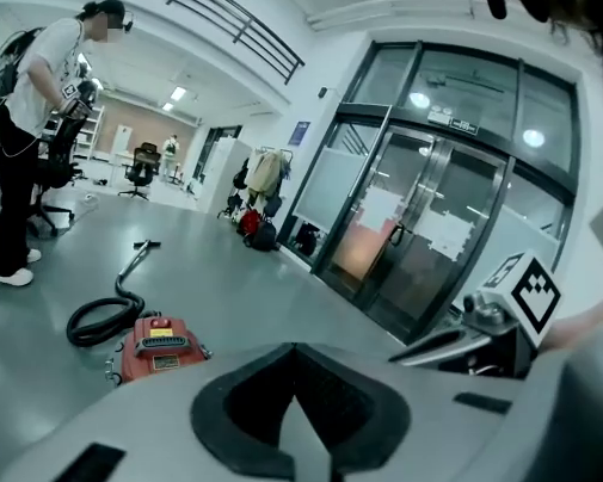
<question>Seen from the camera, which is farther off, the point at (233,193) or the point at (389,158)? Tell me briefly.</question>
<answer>Probably the point at (233,193).</answer>
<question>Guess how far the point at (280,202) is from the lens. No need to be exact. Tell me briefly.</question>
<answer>About 9 ft from the camera.</answer>
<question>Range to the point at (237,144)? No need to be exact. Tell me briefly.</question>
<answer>11 ft, roughly.</answer>
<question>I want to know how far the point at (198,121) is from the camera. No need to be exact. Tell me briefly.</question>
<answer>Looks like 19 ft.</answer>
